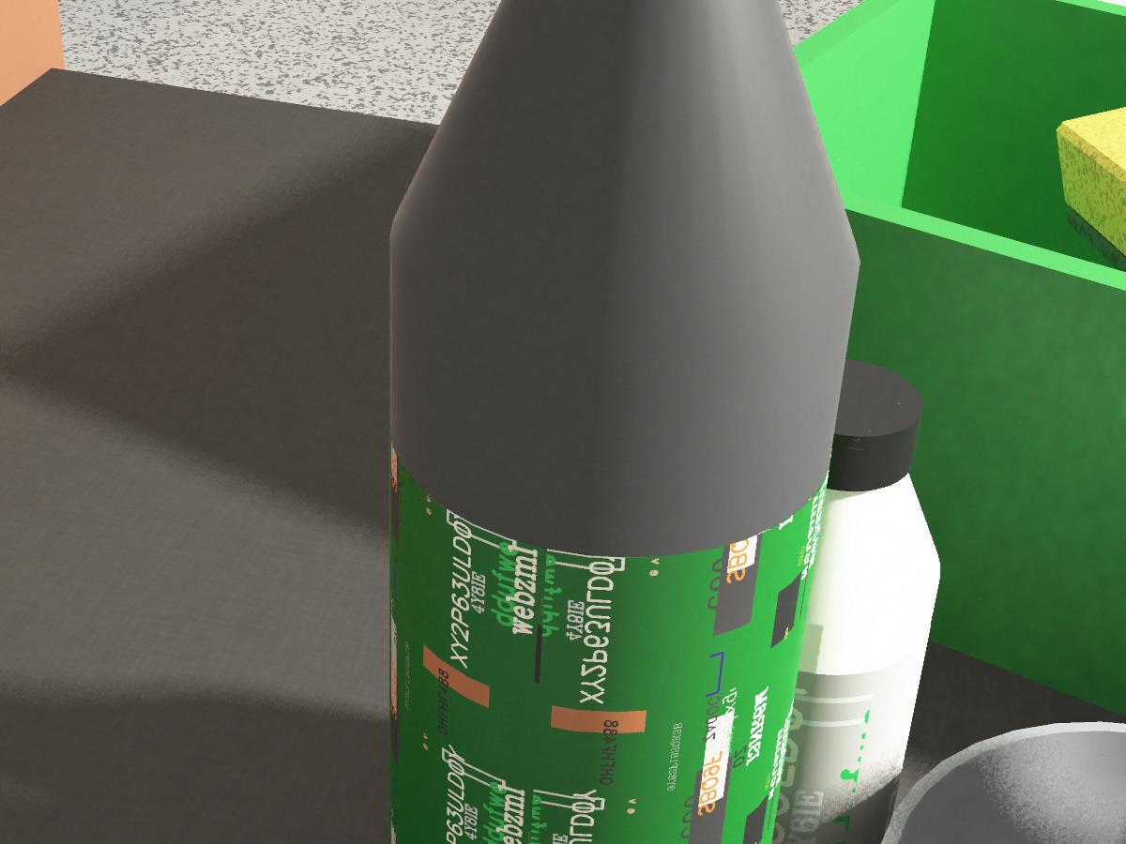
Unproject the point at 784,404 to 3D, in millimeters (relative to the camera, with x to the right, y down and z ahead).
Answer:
(34, -3, 281)

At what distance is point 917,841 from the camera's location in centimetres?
39.4

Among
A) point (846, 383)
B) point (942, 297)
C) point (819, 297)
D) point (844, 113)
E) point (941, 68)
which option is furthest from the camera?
point (941, 68)

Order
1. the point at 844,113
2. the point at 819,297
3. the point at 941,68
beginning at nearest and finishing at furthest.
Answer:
the point at 819,297 < the point at 844,113 < the point at 941,68

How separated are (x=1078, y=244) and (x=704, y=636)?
1.285ft

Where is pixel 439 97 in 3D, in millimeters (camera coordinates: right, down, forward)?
(-211, -555, 3143)

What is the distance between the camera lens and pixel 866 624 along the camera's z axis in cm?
37.2

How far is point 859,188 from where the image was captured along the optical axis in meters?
0.63

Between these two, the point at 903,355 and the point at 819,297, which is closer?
the point at 819,297

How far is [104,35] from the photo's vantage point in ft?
10.85

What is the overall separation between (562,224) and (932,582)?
6.04 inches

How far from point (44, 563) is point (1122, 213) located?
312 mm

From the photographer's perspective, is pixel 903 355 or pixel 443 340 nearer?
pixel 443 340

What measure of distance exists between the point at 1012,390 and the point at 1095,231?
0.272 ft

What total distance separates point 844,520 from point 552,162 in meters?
0.13

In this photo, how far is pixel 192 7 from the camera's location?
3.45 meters

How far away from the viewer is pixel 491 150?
0.27 meters

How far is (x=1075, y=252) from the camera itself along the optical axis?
64.5 centimetres

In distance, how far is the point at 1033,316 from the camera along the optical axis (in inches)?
17.77

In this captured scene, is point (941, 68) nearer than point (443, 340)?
No

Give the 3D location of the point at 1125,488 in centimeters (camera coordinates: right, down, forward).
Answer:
(14.0, 1.6, 45.9)

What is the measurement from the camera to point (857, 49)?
1.908 feet

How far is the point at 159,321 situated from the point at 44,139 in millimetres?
165
